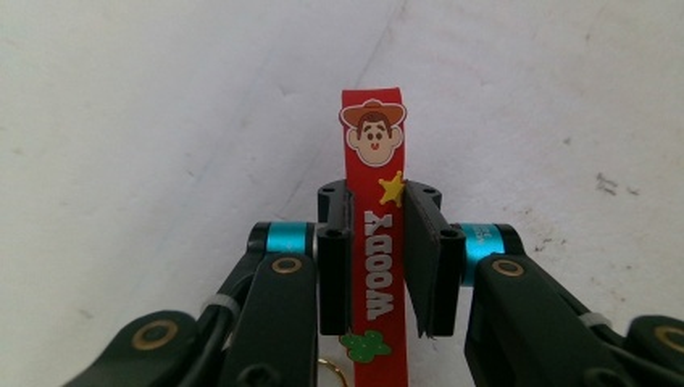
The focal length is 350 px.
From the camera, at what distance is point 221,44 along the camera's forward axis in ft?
0.45

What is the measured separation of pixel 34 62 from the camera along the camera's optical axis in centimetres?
14.0

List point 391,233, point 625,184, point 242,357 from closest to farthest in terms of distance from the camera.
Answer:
point 242,357, point 391,233, point 625,184

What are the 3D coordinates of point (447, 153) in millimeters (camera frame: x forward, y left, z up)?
(131, -39, 15)

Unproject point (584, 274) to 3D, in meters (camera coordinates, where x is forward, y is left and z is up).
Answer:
(0.126, -0.088, -0.029)

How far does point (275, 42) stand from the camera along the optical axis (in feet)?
0.45

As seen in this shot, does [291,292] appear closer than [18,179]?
Yes

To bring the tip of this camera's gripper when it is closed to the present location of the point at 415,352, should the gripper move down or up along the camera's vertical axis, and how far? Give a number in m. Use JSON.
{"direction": "down", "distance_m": 0.048}

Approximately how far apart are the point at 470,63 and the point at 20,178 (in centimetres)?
18.1

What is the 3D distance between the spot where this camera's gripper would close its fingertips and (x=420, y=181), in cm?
2.8

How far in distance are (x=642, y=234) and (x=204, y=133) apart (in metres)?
0.17

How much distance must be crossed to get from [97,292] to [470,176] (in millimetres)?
146

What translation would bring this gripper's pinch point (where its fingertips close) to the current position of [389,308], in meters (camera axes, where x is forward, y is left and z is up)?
(-0.026, -0.002, -0.021)

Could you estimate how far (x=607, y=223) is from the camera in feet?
0.42

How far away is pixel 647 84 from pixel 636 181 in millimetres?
38

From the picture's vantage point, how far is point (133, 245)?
132 mm

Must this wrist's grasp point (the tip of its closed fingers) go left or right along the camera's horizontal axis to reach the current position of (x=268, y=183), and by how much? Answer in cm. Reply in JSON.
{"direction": "left", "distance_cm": 3.7}

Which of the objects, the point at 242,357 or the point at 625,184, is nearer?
the point at 242,357

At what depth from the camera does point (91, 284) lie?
0.13 m

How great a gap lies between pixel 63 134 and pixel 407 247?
14.1cm

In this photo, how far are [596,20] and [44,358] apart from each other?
24.5 cm

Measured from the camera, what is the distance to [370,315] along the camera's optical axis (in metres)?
0.09

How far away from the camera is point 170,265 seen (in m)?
0.13

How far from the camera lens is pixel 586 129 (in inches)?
5.14

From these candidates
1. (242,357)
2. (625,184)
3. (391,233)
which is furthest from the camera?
(625,184)

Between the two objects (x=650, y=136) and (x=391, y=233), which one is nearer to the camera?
(x=391, y=233)

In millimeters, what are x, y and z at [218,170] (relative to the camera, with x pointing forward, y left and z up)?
(134, 47, 9)
